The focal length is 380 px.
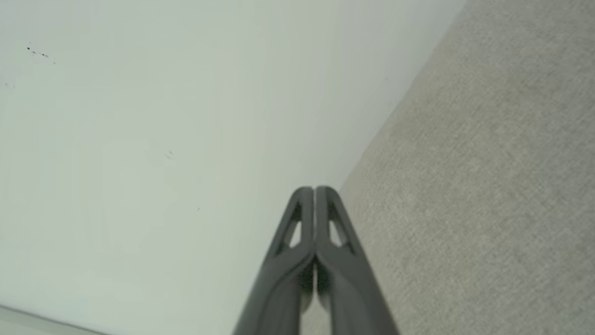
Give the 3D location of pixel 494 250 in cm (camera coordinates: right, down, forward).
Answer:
(10.7, 4.5, 20.0)

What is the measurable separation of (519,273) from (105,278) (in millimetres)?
959

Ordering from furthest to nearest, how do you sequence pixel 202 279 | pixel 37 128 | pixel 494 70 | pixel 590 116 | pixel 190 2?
pixel 202 279, pixel 37 128, pixel 190 2, pixel 494 70, pixel 590 116

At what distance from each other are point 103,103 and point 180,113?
0.435ft

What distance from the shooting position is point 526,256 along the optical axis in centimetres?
18.1

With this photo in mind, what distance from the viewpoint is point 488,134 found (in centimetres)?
24.0

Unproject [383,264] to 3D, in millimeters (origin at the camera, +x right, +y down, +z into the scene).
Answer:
(67, 75, 292)

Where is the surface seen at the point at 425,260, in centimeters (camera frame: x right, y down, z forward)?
(8.5, 6.2, 24.7)

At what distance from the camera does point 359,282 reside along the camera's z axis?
0.07m

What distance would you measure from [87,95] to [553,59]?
27.00 inches

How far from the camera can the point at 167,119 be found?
685 mm

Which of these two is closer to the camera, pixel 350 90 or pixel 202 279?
pixel 350 90

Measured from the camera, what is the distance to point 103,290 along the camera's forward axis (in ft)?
3.09

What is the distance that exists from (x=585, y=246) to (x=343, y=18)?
1.665 ft

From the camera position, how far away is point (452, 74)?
0.32 m

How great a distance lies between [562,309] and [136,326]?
1.09 metres

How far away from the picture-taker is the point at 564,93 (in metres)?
0.20

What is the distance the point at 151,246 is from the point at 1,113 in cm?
38.4

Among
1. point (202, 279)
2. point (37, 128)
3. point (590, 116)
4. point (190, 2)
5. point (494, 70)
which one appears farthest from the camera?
point (202, 279)

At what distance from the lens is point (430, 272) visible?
239 millimetres

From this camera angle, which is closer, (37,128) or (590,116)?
(590,116)

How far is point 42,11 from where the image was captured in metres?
0.59

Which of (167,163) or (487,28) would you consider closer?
(487,28)
